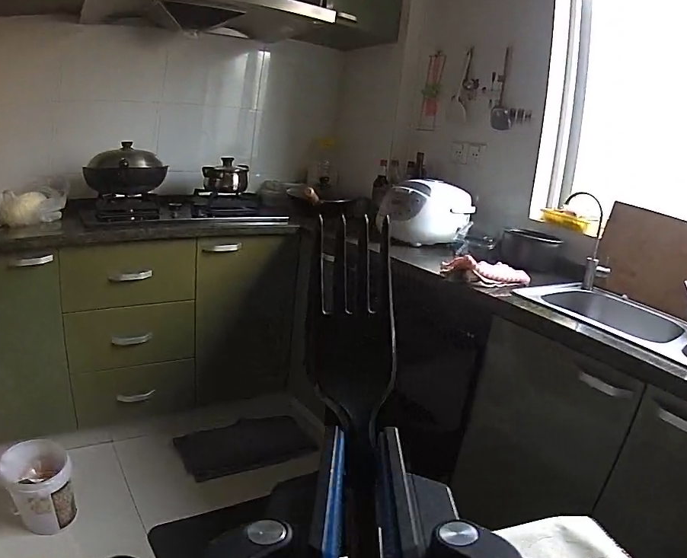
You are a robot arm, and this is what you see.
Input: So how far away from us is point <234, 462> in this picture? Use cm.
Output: Somewhere near 150 cm.
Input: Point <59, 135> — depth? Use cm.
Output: That's 156 cm.
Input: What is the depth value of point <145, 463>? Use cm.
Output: Estimated at 144 cm.
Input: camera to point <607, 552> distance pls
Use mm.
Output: 370 mm or so.
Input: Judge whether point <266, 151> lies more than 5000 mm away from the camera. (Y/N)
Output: N.
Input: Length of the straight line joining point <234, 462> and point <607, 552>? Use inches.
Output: ~53 in
